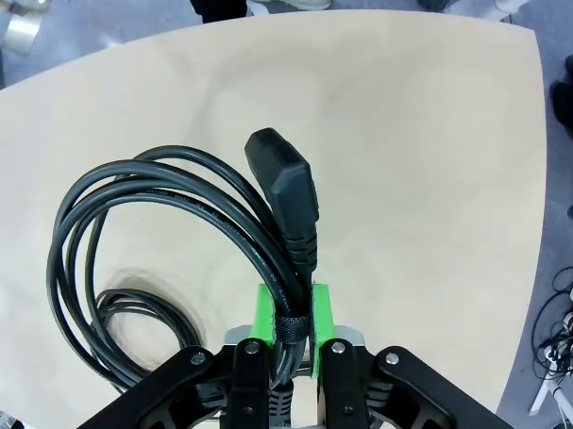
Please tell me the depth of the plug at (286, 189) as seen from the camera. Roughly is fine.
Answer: 12 cm.
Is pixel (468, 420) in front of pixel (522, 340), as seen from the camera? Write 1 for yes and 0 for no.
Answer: 1
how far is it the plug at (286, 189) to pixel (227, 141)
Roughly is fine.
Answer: 19 cm.
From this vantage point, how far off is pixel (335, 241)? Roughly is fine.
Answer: 30 cm.
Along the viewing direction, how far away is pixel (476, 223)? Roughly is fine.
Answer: 28 cm.
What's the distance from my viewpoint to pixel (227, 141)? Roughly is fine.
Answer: 29 cm.
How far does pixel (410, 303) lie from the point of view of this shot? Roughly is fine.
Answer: 30 cm.
